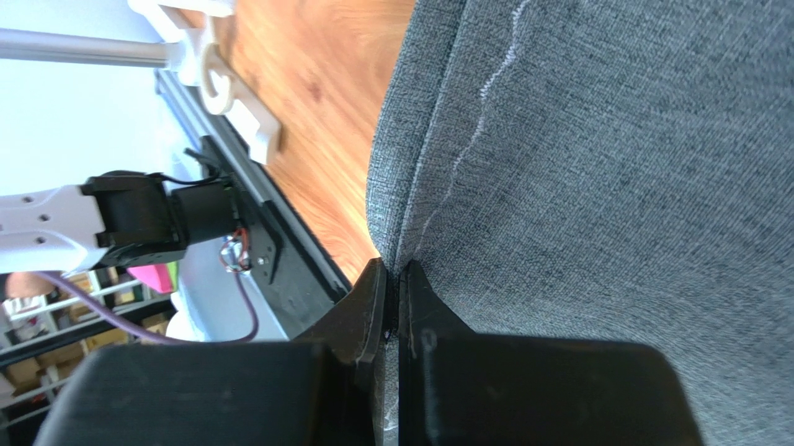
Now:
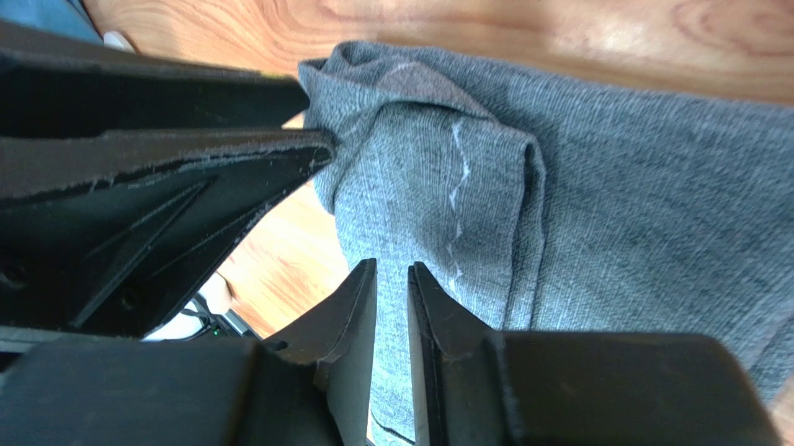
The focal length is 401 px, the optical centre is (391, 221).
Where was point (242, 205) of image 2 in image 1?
moved
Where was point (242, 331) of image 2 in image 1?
[263, 198]
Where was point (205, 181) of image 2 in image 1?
moved
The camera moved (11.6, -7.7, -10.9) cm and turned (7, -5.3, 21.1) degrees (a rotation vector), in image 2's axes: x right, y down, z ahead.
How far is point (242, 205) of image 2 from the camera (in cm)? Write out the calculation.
Match in image 1: it moved, so can't triangulate
Estimated depth ≈ 11.7 cm
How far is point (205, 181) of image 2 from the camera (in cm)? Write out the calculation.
Match in image 1: it moved, so can't triangulate
Estimated depth ≈ 10.1 cm
